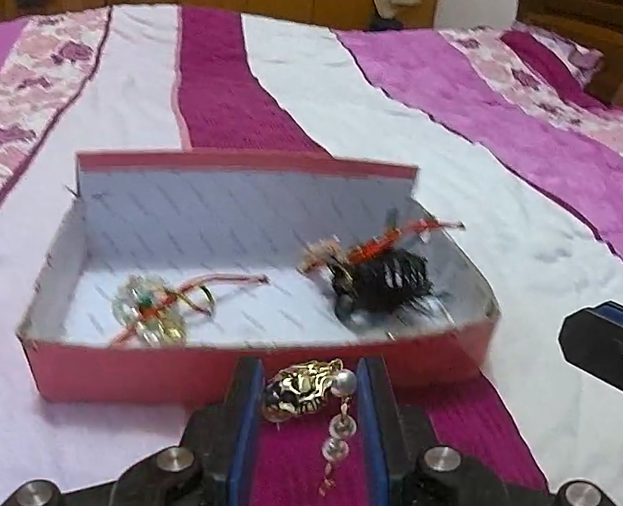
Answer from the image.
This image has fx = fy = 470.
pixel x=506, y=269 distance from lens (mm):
390
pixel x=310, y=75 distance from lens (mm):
1024
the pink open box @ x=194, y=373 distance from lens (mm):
221
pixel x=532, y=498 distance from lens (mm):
67
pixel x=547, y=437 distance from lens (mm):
238
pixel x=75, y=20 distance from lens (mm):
1064
